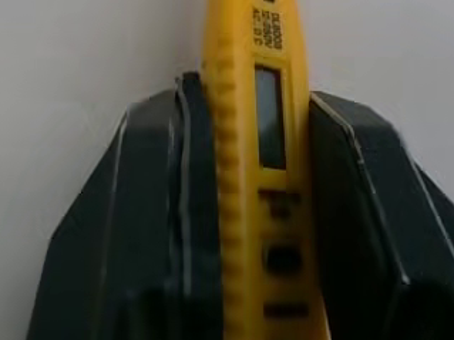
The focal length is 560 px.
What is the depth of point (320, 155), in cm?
7.7
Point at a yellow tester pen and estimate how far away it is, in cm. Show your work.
Location: (254, 67)
Edge pixels: (209, 110), (308, 104)
Apparent size = √((308 − 209)² + (110 − 104)²) = 99 px
True size ≈ 1.5 cm
Depth = focal length × true size / apparent size = 560 × 1.5 / 99 = 8.5 cm
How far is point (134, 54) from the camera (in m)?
0.11
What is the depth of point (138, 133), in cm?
7.1
